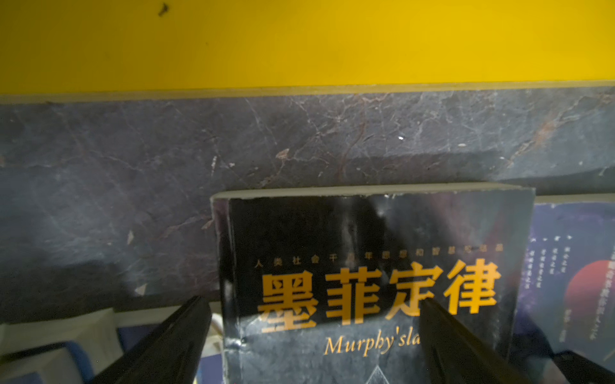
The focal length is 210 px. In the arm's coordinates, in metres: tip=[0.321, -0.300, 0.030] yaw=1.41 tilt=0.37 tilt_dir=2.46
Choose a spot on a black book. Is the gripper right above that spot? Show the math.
Black book: at (334, 259)
Going straight down, the gripper lands at: (310, 307)
Error right in the picture ≈ 0.011 m
Error up in the picture ≈ 0.021 m
Picture right, in the arm's axes = (cos(yaw), sin(yaw)) = (cos(1.41), sin(1.41)) = (0.160, 0.987)
Picture up, in the arm's axes = (-sin(yaw), cos(yaw)) = (-0.987, 0.160)
Move = error right * picture right + error up * picture up = 0.011 * (0.160, 0.987) + 0.021 * (-0.987, 0.160) = (-0.019, 0.014) m
Goal = tip + move = (0.321, -0.300) + (-0.019, 0.014) = (0.302, -0.286) m
Distance to move = sqrt((-0.019)^2 + 0.014^2) = 0.024 m
Lined up (within 0.02 m)? 0.024 >= 0.02, so no
